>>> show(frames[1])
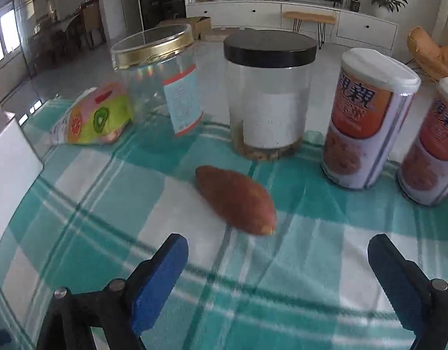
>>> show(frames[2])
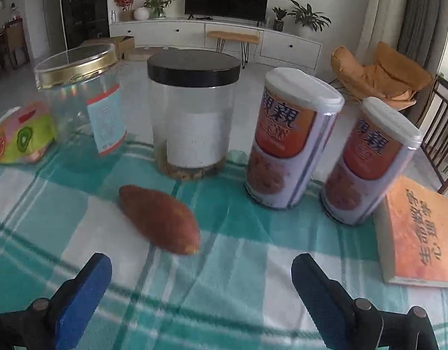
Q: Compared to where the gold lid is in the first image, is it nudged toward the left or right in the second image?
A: left
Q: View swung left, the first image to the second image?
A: no
